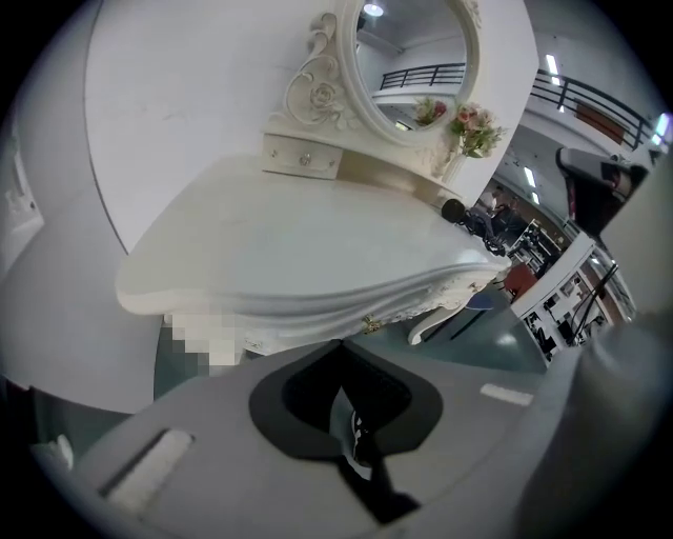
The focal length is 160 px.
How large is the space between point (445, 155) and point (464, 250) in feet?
1.411

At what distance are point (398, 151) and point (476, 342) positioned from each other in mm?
1579

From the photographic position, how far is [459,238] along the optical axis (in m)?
0.349

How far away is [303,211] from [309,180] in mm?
148

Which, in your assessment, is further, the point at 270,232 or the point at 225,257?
the point at 270,232

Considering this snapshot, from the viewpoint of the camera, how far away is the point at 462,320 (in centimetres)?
118.2

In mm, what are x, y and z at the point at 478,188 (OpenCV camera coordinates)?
(869, -481, 734)

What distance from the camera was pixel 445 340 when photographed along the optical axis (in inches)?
39.47

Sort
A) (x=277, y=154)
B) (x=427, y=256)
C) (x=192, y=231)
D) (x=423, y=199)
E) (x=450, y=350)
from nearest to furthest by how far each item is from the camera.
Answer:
(x=192, y=231), (x=427, y=256), (x=277, y=154), (x=423, y=199), (x=450, y=350)

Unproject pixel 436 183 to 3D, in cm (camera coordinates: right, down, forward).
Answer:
(32.1, -27.1, 43.5)

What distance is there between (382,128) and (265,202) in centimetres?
41.9

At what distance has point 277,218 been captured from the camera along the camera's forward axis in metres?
0.187

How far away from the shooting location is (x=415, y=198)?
0.499m

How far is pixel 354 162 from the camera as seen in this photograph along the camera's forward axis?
1.314 ft

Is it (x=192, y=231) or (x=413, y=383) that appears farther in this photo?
(x=192, y=231)

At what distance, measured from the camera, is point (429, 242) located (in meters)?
0.266

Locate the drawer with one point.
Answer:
(370,324)

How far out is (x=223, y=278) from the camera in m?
0.113
